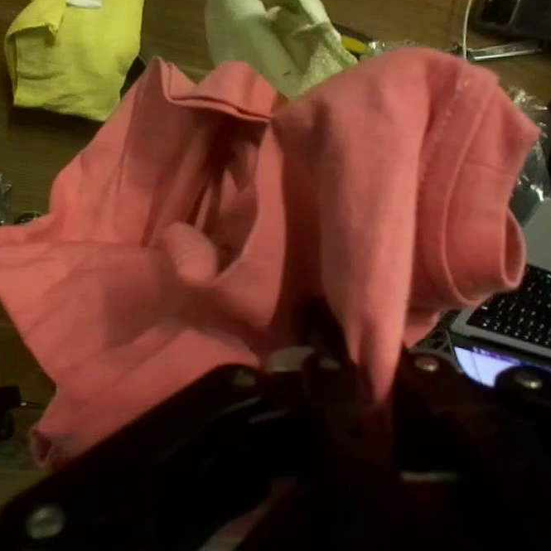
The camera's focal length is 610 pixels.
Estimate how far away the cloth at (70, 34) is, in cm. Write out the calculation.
True size ≈ 12.9 cm
Edge pixels: (12, 23), (139, 47)
Apparent size = √((139 − 12)² + (47 − 23)²) = 129 px
Distance = focal length × true size / apparent size = 610 × 12.9 / 129 = 61.0 cm
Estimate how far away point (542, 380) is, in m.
0.118
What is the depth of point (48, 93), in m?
0.663
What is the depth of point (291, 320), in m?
0.161
